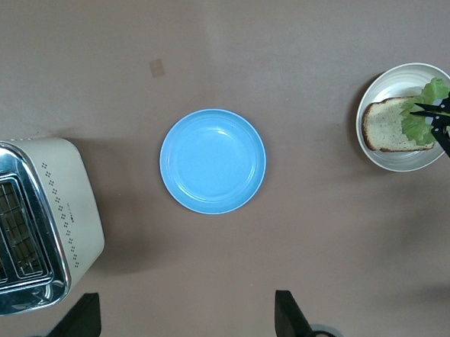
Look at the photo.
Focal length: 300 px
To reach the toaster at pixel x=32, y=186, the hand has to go left.
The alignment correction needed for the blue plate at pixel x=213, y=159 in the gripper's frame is 1 inch to the right and 3 inches up.
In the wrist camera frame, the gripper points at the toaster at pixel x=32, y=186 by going up.
